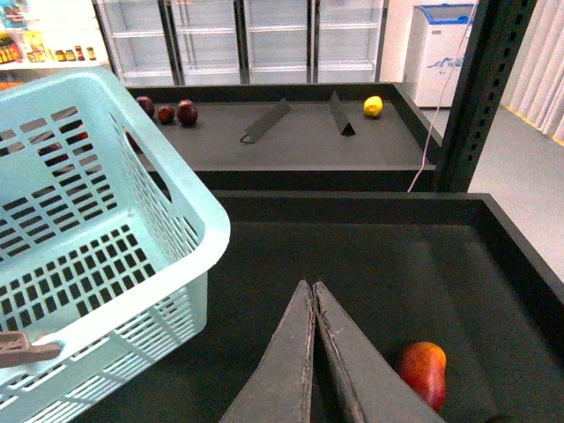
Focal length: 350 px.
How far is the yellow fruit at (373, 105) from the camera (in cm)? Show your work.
True size ≈ 8.1 cm
Edge pixels: (373, 96), (373, 118)
Size in pixels = 118 - 96 = 22 px
Distance = focal length · true size / size in pixels = 350 · 8.1 / 22 = 128.9 cm
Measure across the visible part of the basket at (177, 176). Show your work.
True size ≈ 29.6 cm
Edge pixels: (115, 76), (115, 389)
Size in pixels = 389 - 76 = 313 px
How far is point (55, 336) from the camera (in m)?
0.181
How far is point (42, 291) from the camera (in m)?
0.404
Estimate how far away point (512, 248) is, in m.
0.644
